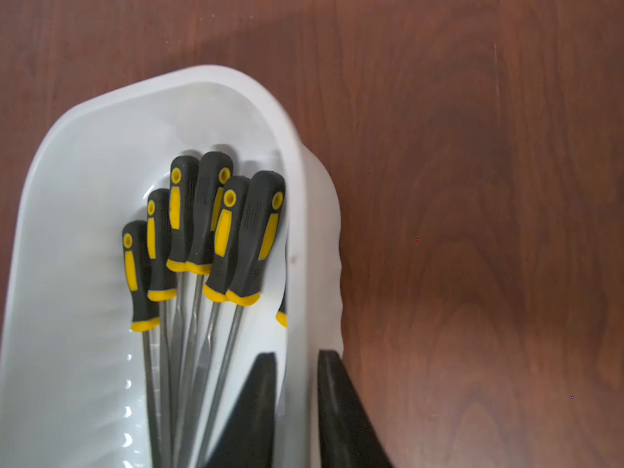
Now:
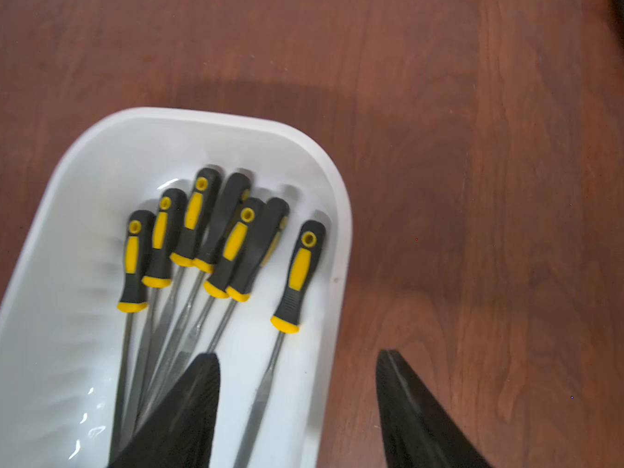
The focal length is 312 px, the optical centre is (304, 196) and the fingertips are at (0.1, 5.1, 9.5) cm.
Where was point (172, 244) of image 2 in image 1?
[166, 250]
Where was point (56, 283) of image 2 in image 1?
[58, 316]
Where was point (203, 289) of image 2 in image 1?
[204, 295]
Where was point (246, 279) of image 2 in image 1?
[245, 277]
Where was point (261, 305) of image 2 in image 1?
[269, 304]
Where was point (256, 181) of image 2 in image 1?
[237, 156]
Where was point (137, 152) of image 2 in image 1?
[107, 158]
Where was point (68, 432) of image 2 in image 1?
[109, 462]
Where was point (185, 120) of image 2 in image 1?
[121, 102]
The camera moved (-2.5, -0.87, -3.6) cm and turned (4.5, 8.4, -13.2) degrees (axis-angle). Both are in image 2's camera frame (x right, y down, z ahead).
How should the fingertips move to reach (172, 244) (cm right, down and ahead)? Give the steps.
Match in image 1: (166, 250)
Lens distortion: small
Without the rotation = (166, 250) rotated by (-4.5, -8.4, 13.2) degrees = (92, 239)
Parallax in x = 92 - 172 = -80 px
Pixels from centre = 92 - 304 = -212 px
Depth = (focal length * move right - pixels from centre * move ahead) / parallax = (312 * (-2.5) - (-212) * (-3.6)) / (-80) = (-780 - 763.2) / (-80) = -1543.2 / (-80) = 19.3 cm
Right of the camera: about -8.1 cm
Down from the camera: about 2.8 cm
Offset = (right, down, depth) - fingertips = (-8.1, 2.8, 19.3) - (0.1, 5.1, 9.5) = (-8.2, -2.3, 9.8) cm
Between the fingers? no
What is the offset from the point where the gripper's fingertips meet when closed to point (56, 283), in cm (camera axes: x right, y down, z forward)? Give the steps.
Match in image 1: (58, 316)
Lens distortion: small
Without the rotation = (58, 316) rotated by (-4.5, -8.4, 13.2) degrees = (-65, 289)
Parallax in x = -65 - 56 = -121 px
Pixels from centre = -65 - 304 = -369 px
Depth = (focal length * move right - pixels from centre * move ahead) / parallax = (312 * (-2.5) - (-369) * (-3.6)) / (-121) = (-780 - 1328.4) / (-121) = -2108.4 / (-121) = 17.4 cm
Right of the camera: about -13.9 cm
Down from the camera: about 4.5 cm
Offset = (right, down, depth) - fingertips = (-13.9, 4.5, 17.4) - (0.1, 5.1, 9.5) = (-14.0, -0.6, 7.9) cm
Between the fingers? no
